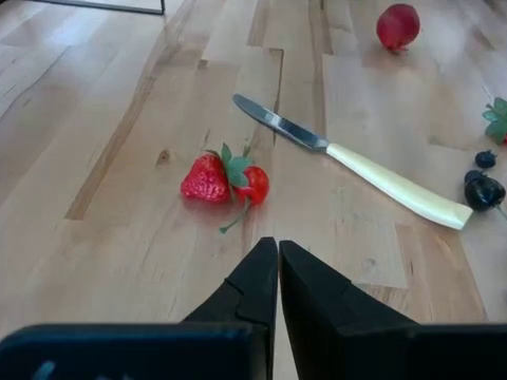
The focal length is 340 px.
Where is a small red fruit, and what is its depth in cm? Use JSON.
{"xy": [397, 27], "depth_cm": 38.3}
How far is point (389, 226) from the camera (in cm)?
23.2
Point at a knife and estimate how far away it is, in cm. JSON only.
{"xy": [437, 209], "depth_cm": 22.9}
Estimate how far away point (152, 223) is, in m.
0.222
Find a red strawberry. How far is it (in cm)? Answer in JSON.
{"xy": [205, 185], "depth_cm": 22.2}
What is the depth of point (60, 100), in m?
0.303
